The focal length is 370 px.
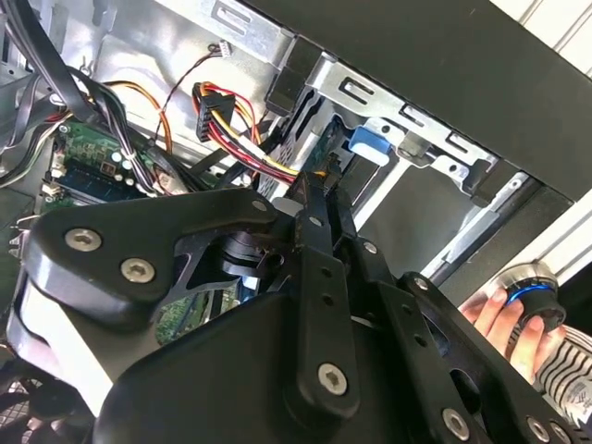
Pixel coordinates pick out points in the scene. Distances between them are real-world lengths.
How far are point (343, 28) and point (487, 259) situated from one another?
117 mm

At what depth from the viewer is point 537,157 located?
13.7 cm

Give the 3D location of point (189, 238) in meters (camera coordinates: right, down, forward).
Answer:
(-0.025, 0.004, 0.088)

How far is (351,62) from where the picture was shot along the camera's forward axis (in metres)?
0.12

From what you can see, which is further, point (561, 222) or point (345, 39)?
point (561, 222)

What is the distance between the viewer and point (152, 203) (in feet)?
0.29

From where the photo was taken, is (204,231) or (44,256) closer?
(44,256)

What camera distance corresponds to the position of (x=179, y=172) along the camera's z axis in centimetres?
25.5

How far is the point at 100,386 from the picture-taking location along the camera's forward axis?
6.1cm

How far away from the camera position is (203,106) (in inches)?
6.25

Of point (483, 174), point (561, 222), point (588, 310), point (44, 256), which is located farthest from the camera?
point (588, 310)

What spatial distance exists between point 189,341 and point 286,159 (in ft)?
0.41

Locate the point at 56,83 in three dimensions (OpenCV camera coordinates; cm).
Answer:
(-10.9, -6.3, 16.7)

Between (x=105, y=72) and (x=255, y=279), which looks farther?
(x=105, y=72)

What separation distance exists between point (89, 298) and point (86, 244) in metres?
0.01

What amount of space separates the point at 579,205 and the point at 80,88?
437mm

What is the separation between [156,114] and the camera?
11.57 inches

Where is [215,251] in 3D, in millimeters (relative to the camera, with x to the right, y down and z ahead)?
(-23, 9, 107)

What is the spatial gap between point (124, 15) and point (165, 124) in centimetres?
7.9

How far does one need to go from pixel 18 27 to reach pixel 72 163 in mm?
171

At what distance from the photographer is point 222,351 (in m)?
0.07

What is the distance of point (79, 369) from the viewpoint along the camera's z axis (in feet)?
0.21

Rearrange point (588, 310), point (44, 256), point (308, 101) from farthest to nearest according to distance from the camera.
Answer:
point (588, 310) → point (308, 101) → point (44, 256)
